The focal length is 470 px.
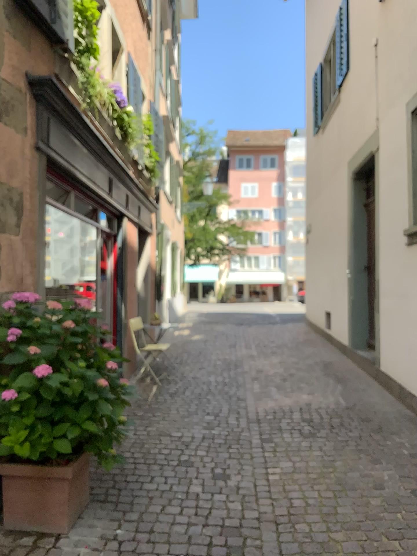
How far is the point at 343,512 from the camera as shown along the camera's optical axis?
2848mm

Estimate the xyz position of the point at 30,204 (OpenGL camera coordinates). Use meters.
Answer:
(-1.13, 0.45, -2.96)

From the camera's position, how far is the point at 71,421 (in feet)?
8.36

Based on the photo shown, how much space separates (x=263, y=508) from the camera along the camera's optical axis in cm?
293

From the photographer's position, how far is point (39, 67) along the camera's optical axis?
3309 millimetres

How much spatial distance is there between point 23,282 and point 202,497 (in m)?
1.79

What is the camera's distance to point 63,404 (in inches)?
101

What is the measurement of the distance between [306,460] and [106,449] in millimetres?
1656

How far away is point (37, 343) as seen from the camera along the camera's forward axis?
8.52ft

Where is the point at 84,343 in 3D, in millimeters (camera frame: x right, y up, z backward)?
(-814, -436, -3072)

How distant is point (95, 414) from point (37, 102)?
81.2 inches

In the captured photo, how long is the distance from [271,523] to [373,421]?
2036mm

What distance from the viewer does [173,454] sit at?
146 inches

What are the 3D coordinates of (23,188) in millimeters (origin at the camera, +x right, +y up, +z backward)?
(-1155, 544, -2930)

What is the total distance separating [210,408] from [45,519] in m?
2.49

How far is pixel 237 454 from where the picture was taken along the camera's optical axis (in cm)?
375

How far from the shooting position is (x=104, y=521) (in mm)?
2736
